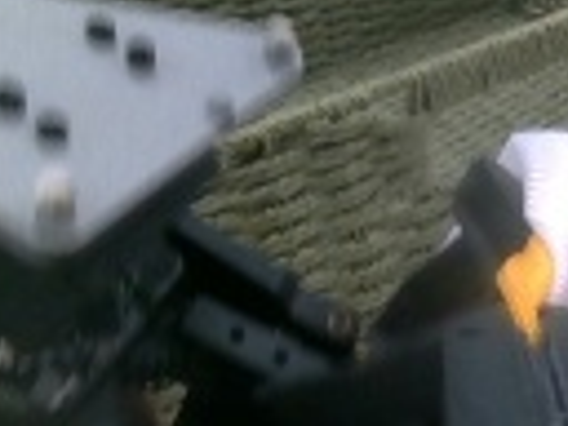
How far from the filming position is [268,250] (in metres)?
0.337

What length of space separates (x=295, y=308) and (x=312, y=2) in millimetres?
416

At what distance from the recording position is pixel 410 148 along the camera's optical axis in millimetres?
346

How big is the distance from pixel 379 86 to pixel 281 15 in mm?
272

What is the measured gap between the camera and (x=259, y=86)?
0.506 feet

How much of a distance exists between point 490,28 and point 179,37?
20.35 inches

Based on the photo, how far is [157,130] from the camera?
0.144 meters

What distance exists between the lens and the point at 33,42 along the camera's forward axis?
144 millimetres

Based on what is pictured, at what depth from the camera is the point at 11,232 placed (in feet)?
0.426

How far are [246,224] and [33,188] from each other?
19.9cm

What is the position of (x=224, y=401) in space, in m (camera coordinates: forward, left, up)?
(0.200, 0.012, -0.039)

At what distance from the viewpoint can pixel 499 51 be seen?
1.131 ft

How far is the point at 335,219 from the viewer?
0.346 meters

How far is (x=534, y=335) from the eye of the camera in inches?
4.27

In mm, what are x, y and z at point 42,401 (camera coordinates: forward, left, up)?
(168, 40, -32)

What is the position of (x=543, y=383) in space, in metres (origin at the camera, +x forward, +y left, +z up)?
(0.091, -0.025, -0.017)

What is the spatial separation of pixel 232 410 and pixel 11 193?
0.084 metres
